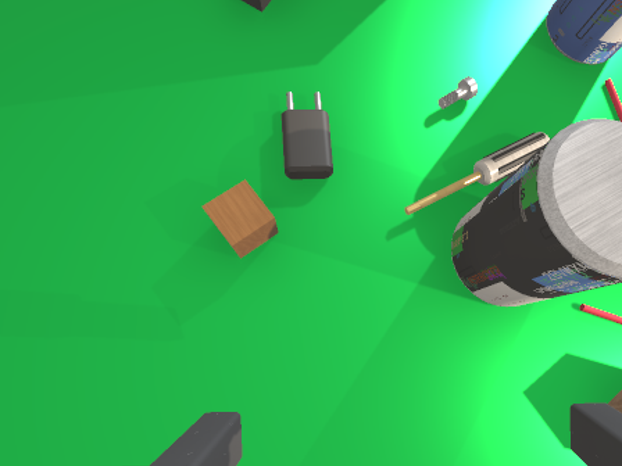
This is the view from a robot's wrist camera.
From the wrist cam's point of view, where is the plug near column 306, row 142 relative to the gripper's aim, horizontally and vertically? Left 5.3cm, then up 13.3cm.
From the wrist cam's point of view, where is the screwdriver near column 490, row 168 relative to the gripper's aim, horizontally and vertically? Right 7.1cm, then up 11.9cm.
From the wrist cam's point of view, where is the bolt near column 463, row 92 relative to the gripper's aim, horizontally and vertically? Right 5.6cm, then up 18.0cm.
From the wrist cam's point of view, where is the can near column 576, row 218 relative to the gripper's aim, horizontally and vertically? Right 7.2cm, then up 7.4cm.
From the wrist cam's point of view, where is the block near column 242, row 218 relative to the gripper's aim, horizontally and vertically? Left 8.5cm, then up 8.0cm.
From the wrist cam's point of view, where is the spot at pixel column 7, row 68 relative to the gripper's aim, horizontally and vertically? Left 24.6cm, then up 18.0cm.
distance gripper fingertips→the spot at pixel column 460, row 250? 14.0cm.
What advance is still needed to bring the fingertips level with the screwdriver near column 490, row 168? 13.6cm.
